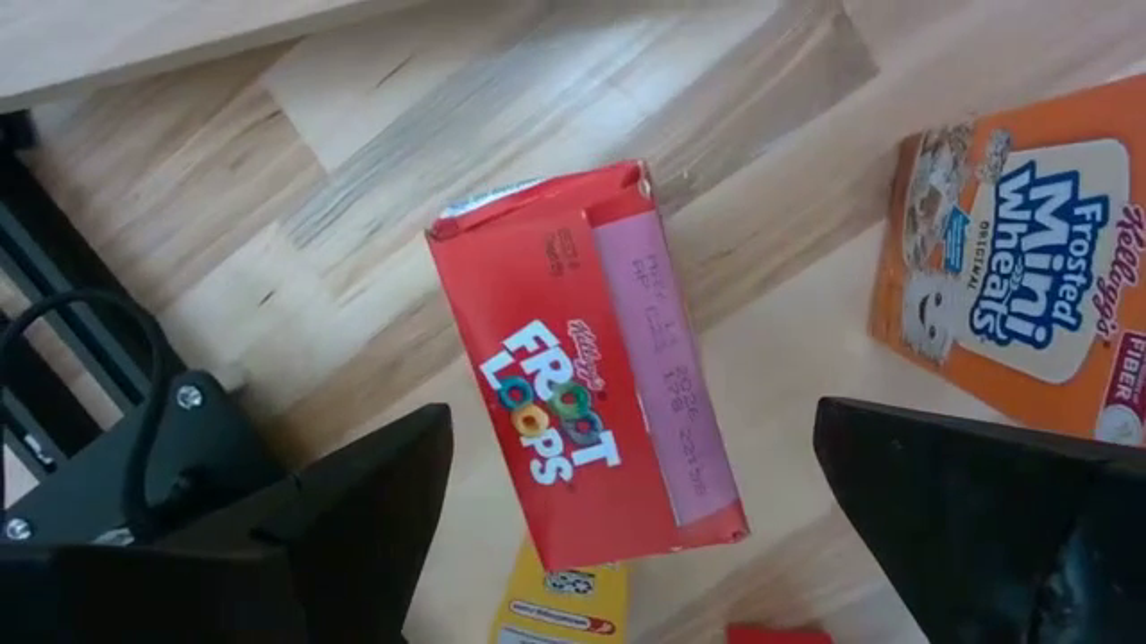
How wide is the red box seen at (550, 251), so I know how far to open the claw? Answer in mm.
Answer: about 37 millimetres
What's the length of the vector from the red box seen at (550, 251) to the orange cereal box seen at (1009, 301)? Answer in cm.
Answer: about 12.0 centimetres
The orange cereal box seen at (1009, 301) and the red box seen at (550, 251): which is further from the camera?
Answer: the orange cereal box
